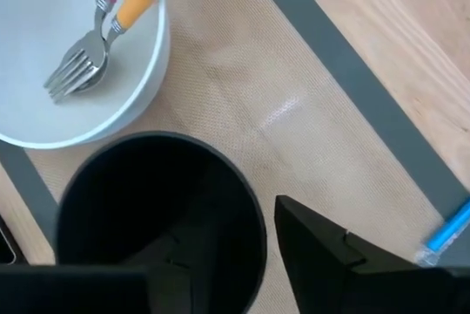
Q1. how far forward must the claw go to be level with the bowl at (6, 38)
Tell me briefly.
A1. Approximately 130 millimetres.

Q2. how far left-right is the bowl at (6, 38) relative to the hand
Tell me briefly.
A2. Just about 168 millimetres to the left.

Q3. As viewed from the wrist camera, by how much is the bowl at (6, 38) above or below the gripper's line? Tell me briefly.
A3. The bowl at (6, 38) is 66 millimetres up.

